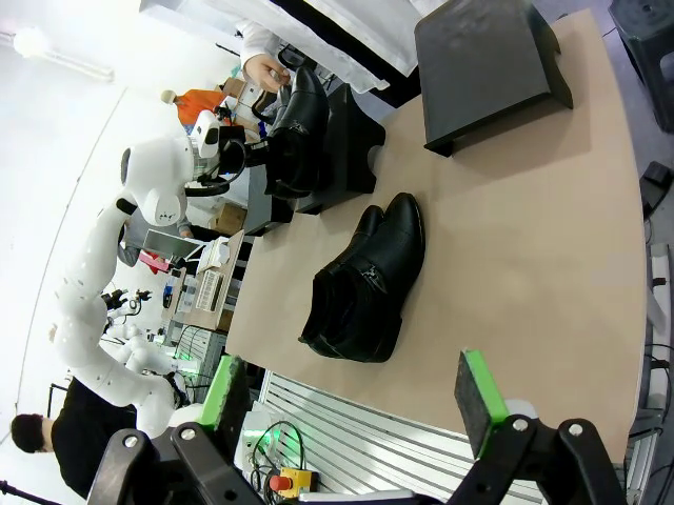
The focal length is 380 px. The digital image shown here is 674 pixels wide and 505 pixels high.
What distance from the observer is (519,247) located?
1.380 ft

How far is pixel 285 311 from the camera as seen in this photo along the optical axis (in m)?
0.913

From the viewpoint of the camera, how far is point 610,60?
355mm

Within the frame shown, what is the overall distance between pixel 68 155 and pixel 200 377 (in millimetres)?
4261

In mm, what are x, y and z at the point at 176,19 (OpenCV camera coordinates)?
(-1584, -2362, 2966)

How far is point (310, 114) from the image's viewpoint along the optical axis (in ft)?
2.367

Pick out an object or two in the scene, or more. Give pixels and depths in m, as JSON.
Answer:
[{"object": "desk", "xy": [527, 264], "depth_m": 0.405}]

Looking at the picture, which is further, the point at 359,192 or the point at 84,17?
the point at 84,17

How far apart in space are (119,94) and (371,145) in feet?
18.627

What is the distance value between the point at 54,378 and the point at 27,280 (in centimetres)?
127.5

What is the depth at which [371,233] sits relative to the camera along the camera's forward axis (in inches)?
25.05

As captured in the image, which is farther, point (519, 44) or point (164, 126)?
point (164, 126)

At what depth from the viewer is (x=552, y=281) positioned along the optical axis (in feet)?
1.212

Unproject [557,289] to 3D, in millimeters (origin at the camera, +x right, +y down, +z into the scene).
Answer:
(235, 32, 360)

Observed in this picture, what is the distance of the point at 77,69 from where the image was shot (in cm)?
428.8

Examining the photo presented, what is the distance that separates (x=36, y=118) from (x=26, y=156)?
1.984 ft

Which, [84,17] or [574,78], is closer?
[574,78]

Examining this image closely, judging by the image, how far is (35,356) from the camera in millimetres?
3546
